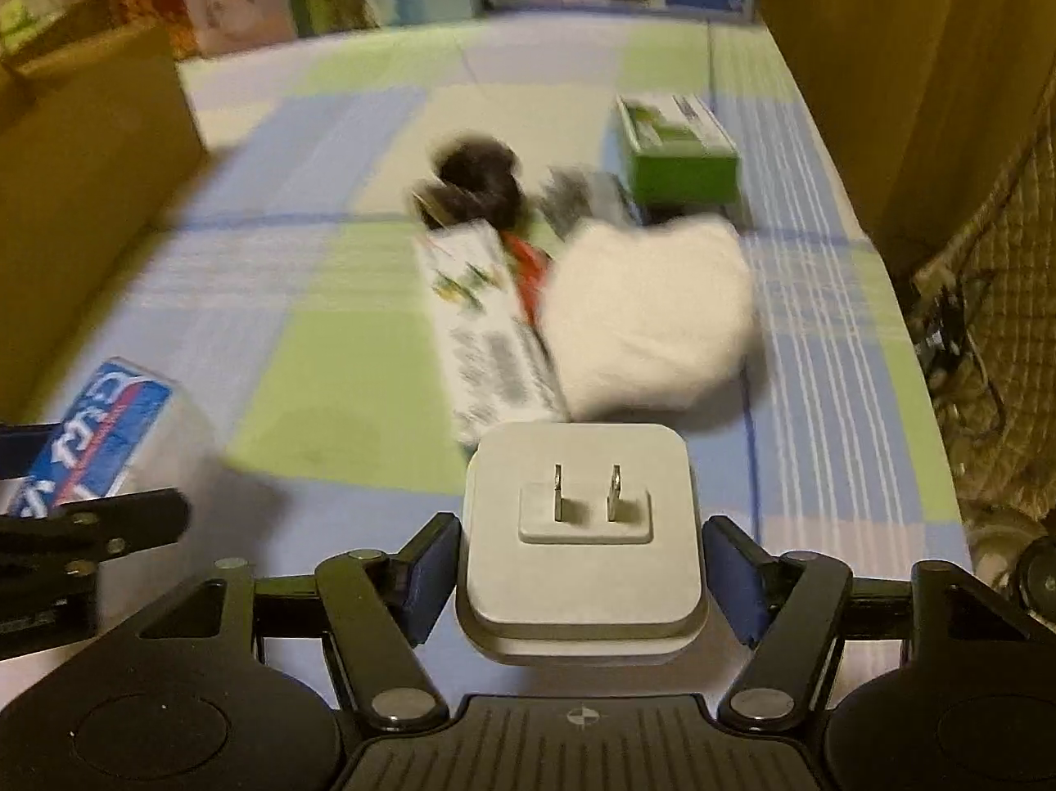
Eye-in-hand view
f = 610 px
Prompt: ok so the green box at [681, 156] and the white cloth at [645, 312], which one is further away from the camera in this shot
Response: green box

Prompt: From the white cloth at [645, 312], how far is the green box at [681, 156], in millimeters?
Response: 110

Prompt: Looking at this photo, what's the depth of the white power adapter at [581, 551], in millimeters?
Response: 121

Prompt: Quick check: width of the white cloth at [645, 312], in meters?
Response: 0.08

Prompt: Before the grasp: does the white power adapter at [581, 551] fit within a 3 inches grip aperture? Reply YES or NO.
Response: YES

